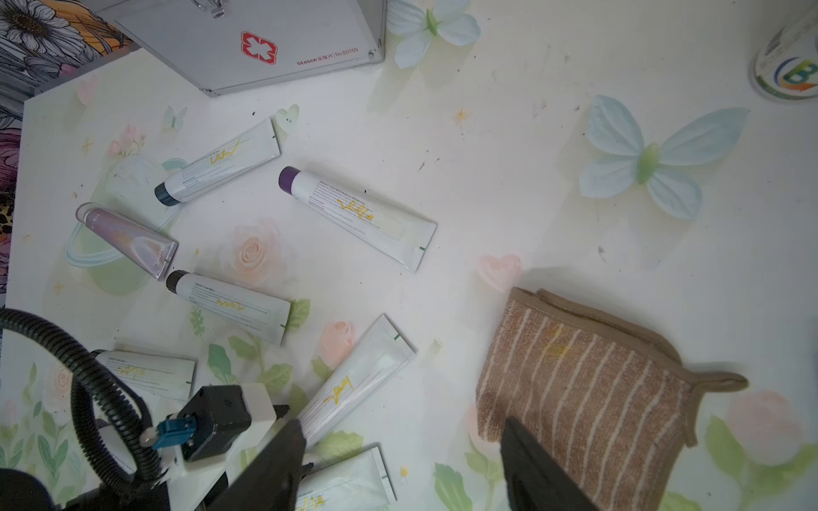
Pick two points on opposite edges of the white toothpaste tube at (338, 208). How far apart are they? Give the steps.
Real size ≈ 17.3 cm
Edge pixels: (278, 180), (426, 249)
Size in pixels = sqrt((426 - 278)^2 + (249 - 180)^2) = 163 px
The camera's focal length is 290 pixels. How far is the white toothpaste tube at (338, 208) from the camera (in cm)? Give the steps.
Depth = focal length * real size / size in pixels = 290 * 17.3 / 163 = 30.8 cm
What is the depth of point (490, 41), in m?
0.292
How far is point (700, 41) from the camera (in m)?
0.244
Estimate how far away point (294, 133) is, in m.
0.346
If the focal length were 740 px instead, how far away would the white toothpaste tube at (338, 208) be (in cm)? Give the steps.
Depth = focal length * real size / size in pixels = 740 * 17.3 / 163 = 78.5 cm
